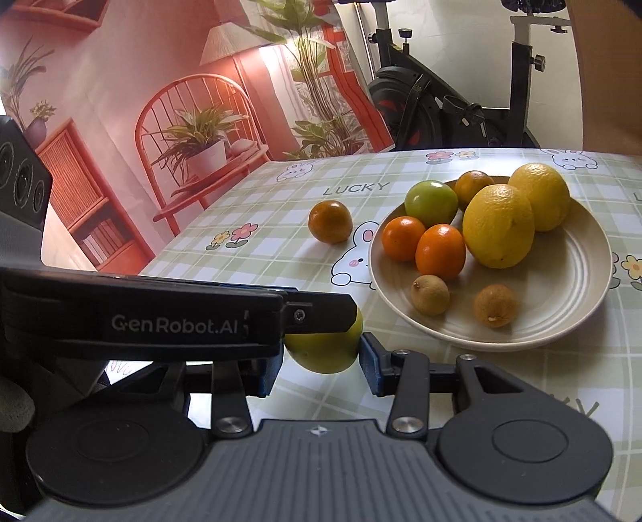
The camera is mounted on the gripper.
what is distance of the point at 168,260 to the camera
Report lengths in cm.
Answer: approx. 41.9 cm
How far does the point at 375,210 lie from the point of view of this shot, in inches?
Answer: approx. 12.6 in
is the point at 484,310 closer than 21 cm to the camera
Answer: yep
